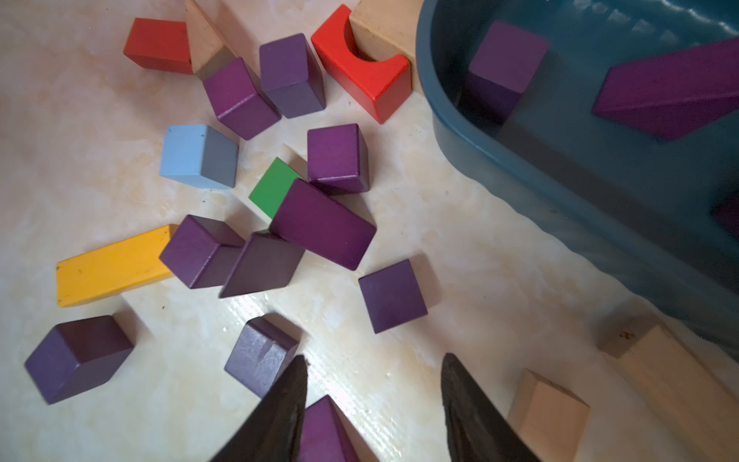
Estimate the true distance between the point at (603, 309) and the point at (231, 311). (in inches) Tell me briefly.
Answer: The distance is about 8.5 inches.
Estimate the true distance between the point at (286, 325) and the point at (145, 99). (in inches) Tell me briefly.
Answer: The distance is about 7.9 inches.
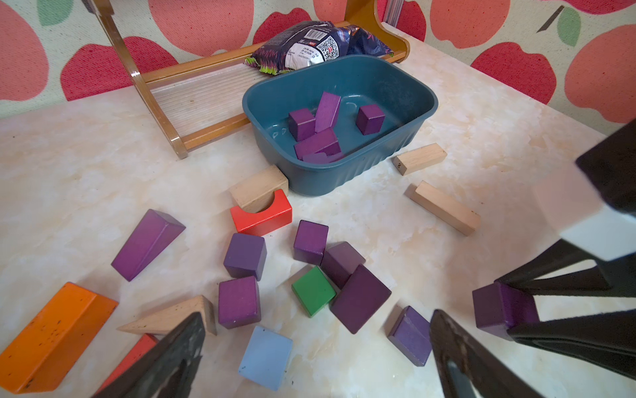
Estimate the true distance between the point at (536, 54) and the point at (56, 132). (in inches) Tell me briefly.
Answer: The distance is about 34.5 inches.
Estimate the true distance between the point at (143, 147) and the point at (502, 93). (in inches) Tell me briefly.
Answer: The distance is about 25.7 inches.
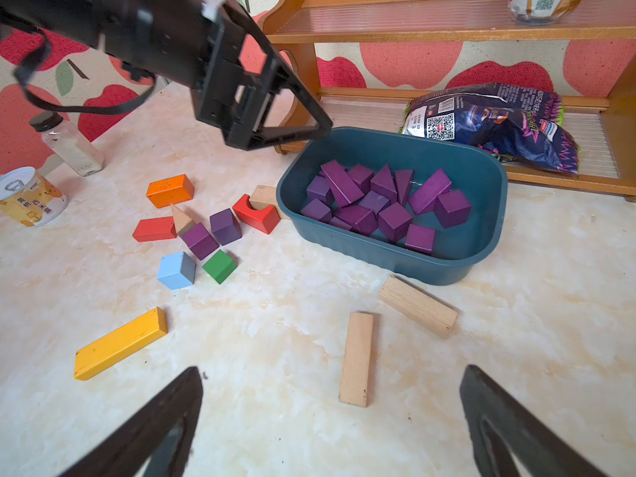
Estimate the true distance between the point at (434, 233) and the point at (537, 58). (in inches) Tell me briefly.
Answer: The distance is about 13.8 inches.
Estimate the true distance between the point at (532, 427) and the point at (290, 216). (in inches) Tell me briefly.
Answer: The distance is about 9.9 inches.
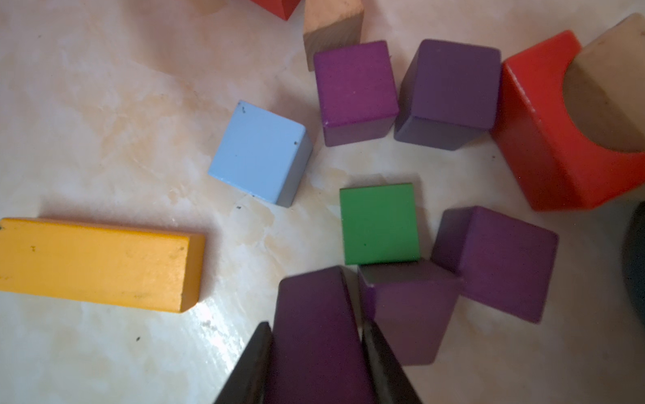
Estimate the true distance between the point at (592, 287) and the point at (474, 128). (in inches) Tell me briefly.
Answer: The distance is about 3.4 inches.
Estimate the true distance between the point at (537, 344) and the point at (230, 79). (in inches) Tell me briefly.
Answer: The distance is about 7.0 inches.
